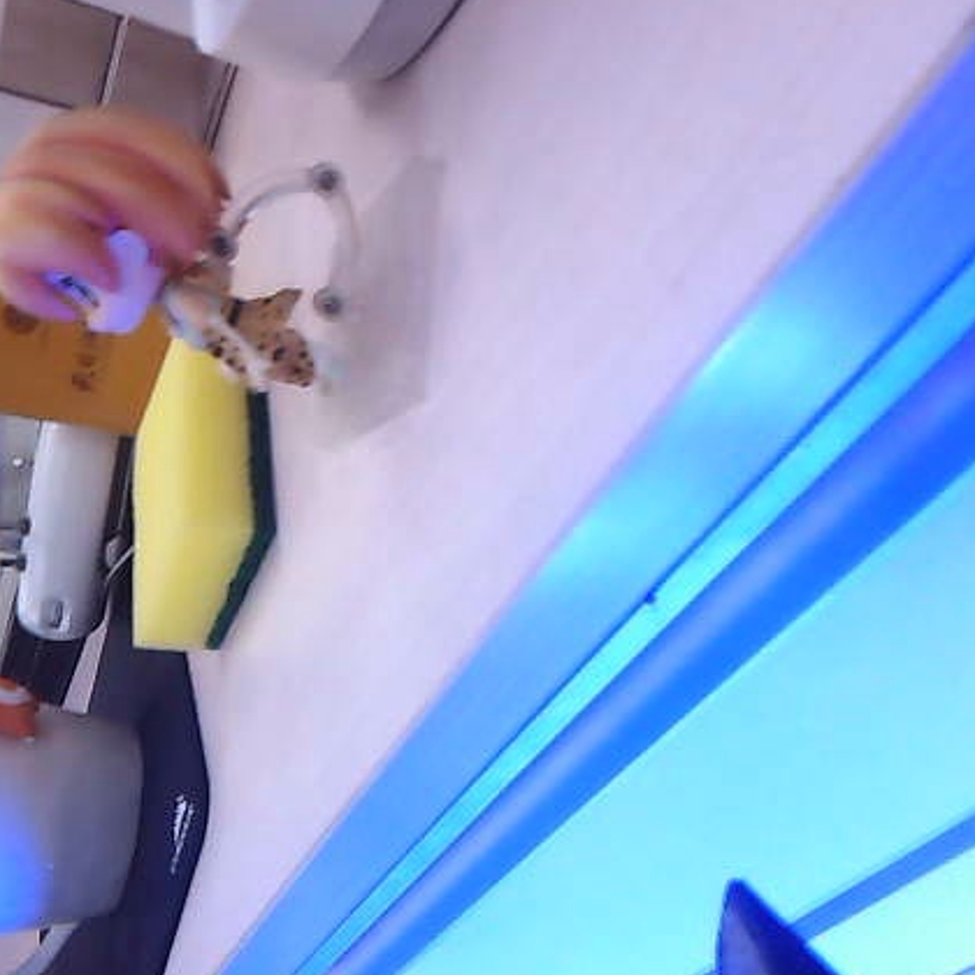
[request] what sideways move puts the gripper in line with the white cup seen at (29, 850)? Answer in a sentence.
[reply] It's 14.1 cm left.
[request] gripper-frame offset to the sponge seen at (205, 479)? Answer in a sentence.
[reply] Move the gripper 5.9 cm left, 9.3 cm down and 22.6 cm forward.
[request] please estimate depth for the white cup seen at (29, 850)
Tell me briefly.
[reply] Maybe 41.4 cm.
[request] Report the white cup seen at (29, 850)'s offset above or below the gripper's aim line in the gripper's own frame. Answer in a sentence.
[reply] Move 25.6 cm down.
